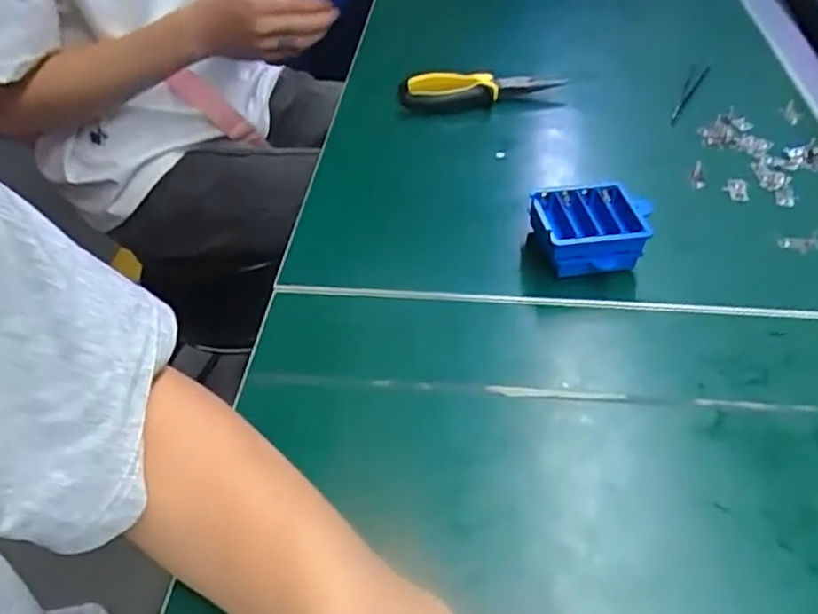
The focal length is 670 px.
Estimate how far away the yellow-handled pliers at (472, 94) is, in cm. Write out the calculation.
Opposite edges: (400, 84), (564, 84)
Real span across the line of sight ≈ 16.1 cm
Apparent span = 564 − 400 = 164 px
Depth = focal length × real span ÷ apparent span = 670 × 16.1 ÷ 164 = 65.8 cm
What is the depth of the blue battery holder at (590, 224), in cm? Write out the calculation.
Opposite edges: (531, 228), (651, 228)
Real span across the line of sight ≈ 8.6 cm
Apparent span = 651 − 531 = 120 px
Depth = focal length × real span ÷ apparent span = 670 × 8.6 ÷ 120 = 48.0 cm
